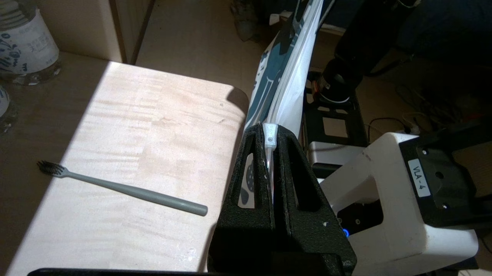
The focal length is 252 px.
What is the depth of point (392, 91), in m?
1.717
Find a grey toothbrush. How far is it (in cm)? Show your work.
Position in the image: (122, 187)
Endpoints: (37, 165), (207, 210)
Size in the image = sqrt((207 - 37)^2 + (210 - 165)^2) = 176 px
True size: about 18.0 cm
Distance = focal length * true size / size in the image = 252 * 18.0 / 176 = 25.8 cm
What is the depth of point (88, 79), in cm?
33.2
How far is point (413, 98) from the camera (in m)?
1.724
